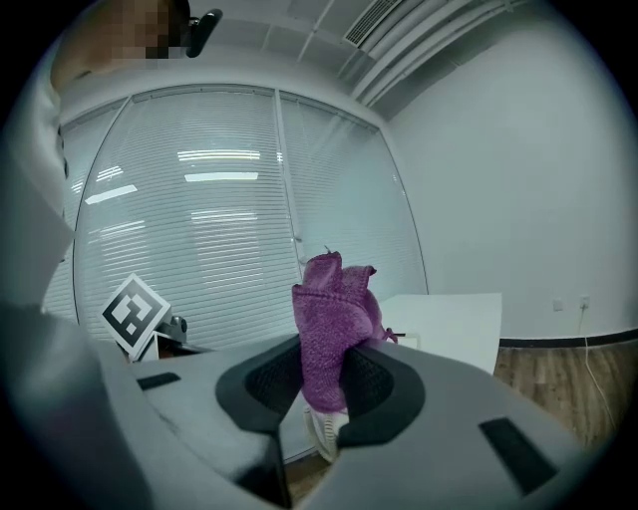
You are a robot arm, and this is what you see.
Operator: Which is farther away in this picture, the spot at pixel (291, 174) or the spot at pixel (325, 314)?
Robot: spot at pixel (291, 174)
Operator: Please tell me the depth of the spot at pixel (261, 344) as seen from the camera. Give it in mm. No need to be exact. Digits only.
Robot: 81
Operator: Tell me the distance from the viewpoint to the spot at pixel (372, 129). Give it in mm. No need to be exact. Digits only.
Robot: 1263
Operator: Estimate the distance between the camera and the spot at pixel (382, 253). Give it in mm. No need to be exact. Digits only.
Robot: 949
